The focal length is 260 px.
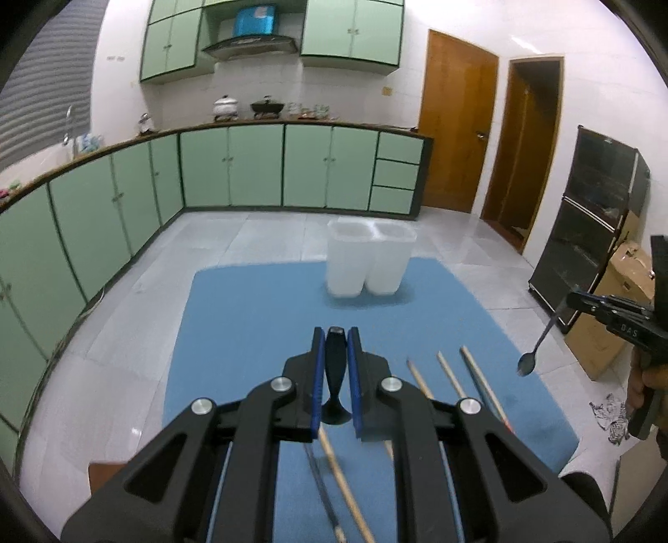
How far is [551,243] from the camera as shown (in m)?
1.234

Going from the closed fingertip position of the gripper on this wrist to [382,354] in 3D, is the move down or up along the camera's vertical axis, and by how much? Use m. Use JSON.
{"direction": "down", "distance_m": 0.085}

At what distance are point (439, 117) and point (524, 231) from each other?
1.755 m

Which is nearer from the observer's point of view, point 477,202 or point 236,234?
point 236,234

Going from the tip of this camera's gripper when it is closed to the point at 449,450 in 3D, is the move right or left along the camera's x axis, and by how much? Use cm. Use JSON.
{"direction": "right", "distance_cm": 3.4}

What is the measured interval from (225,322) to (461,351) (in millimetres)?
392

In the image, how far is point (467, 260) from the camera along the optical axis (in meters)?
1.732

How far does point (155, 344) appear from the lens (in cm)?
87.4

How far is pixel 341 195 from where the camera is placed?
208.4 centimetres

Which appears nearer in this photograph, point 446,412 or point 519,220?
point 446,412

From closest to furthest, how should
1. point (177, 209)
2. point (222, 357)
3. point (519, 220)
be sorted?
point (222, 357), point (177, 209), point (519, 220)

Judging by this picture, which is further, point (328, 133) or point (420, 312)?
point (328, 133)

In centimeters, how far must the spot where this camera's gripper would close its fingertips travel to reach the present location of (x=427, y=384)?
26.1

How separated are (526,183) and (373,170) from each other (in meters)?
2.063

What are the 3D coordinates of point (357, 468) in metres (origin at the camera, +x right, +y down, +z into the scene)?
(0.024, 0.213, 0.222)

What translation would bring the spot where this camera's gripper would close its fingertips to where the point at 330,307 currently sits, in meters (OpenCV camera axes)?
(-0.009, 0.022, 0.314)

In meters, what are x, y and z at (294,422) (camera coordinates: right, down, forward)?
(-0.012, 0.043, 0.065)

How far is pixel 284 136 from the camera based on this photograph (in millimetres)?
1769

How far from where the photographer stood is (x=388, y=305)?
0.459m

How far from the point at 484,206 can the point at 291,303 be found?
2.957 meters

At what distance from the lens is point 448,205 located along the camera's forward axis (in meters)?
2.734

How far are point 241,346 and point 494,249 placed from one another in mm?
2287

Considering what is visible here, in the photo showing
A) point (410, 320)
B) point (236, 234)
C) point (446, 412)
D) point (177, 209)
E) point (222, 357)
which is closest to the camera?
point (446, 412)

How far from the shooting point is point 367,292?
48.7cm

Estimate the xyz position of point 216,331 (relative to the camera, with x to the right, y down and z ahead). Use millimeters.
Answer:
(-188, 90, 367)

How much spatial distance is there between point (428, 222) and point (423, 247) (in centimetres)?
59.4

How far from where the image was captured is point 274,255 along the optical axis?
1539 millimetres
